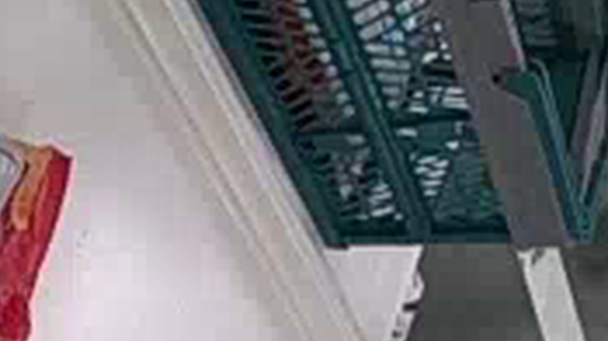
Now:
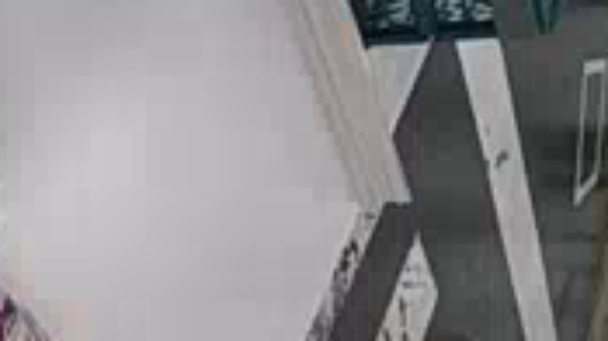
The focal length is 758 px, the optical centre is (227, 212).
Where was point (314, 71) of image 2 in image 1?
[270, 296]
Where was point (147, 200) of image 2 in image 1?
out of view
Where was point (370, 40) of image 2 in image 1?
[346, 239]
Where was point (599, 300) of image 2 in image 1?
out of view
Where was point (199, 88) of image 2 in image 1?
out of view
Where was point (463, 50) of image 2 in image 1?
hidden
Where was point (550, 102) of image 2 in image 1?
hidden
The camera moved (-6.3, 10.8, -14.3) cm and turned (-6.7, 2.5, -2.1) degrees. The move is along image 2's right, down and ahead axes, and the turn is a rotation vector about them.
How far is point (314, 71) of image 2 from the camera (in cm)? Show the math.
In image 1: (270, 296)
Lens distortion: small
Corrected for the turn = (270, 296) rotated by (6.7, -2.5, 2.1) degrees = (235, 208)
Parallax in y = 208 - 71 = 137 px
Pixels from centre = 208 - 212 = -4 px
Depth = (focal length * move down - pixels from centre * move ahead) / parallax = (758 * 10.8 - (-4) * (-14.3)) / 137 = (8186.4 - 57.2) / 137 = 8129.2 / 137 = 59.3 cm
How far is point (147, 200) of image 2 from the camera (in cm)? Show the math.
In image 1: out of view, so can't triangulate
Depth ≈ 44.1 cm
